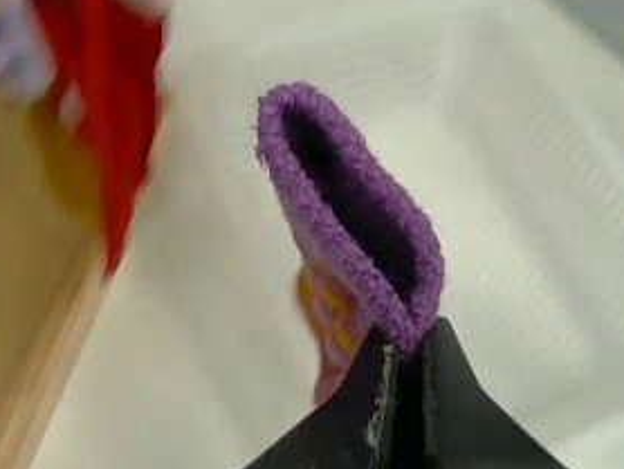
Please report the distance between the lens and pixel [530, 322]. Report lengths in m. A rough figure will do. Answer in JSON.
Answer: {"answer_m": 0.64}
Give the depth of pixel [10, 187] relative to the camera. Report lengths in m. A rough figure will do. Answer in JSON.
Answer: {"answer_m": 0.65}
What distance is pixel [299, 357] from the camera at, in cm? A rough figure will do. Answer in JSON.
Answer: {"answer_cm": 61}
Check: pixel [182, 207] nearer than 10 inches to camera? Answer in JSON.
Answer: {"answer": false}
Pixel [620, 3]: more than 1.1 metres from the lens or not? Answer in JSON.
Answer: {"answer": false}
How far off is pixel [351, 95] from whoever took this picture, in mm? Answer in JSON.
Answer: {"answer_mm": 679}
